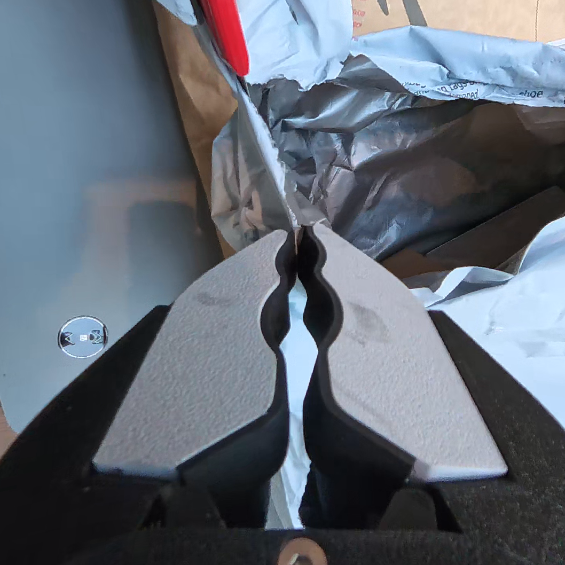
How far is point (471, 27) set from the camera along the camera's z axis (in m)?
0.332

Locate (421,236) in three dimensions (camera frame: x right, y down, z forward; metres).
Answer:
(0.118, -0.041, 0.358)

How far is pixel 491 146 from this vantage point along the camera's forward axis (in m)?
0.353

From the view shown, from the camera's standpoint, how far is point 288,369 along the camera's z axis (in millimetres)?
162

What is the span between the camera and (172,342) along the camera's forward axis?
87 mm

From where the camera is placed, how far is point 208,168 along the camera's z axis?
295 millimetres

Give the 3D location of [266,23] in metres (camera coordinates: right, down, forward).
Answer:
(-0.005, -0.096, 0.155)

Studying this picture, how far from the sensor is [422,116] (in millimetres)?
316

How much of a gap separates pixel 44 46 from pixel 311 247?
0.912 ft

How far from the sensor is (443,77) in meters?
0.194

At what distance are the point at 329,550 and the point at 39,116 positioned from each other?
1.083ft

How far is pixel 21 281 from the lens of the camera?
31.8 cm

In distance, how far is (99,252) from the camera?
333mm

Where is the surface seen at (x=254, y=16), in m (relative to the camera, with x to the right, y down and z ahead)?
(-0.010, -0.098, 0.153)

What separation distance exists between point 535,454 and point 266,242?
0.078m
